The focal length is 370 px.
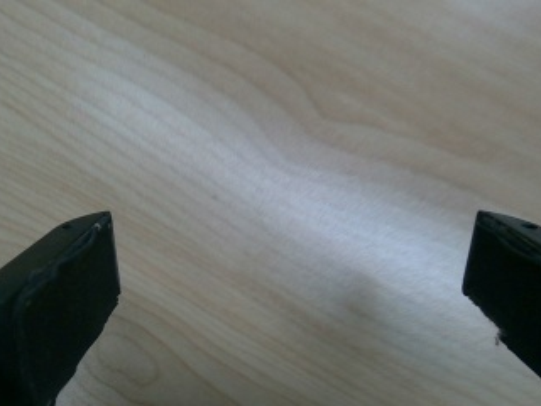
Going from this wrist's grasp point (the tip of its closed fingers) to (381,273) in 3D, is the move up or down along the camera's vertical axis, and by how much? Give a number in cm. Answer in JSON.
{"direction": "down", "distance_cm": 1.8}

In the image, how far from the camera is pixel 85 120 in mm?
155

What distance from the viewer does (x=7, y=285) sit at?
0.194 feet

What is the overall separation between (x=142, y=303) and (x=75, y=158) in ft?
0.221

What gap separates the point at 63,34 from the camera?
0.167 m

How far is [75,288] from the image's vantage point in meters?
0.071

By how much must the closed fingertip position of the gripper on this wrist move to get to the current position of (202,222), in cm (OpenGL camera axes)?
(-3.2, 0.1, -3.1)

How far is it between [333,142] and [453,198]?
0.172 feet

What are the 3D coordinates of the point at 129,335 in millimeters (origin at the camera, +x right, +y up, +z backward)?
(-52, -49, -132)

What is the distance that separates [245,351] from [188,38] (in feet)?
0.450

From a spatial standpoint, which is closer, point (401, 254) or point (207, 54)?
point (401, 254)

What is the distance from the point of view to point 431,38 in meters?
0.169

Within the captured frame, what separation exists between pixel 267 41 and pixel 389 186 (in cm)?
8.5

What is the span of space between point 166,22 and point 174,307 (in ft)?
0.421

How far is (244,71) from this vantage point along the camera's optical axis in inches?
6.40

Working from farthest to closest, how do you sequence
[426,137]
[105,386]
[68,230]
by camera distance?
[426,137]
[105,386]
[68,230]

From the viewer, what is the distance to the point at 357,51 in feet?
0.546

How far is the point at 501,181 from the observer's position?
151 mm

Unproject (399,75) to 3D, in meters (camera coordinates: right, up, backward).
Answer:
(0.057, 0.056, -0.164)

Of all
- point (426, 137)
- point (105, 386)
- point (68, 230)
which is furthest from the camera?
point (426, 137)

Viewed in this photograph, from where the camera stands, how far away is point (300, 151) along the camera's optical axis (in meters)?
0.153

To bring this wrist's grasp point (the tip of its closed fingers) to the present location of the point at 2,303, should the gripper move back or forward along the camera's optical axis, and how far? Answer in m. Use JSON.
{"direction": "back", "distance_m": 0.058}

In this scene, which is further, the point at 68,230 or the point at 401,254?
the point at 401,254

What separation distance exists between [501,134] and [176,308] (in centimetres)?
15.0

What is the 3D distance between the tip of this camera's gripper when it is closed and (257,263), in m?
0.033

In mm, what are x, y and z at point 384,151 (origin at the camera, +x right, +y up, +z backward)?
(47, 21, -153)

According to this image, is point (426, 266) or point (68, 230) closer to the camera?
point (68, 230)
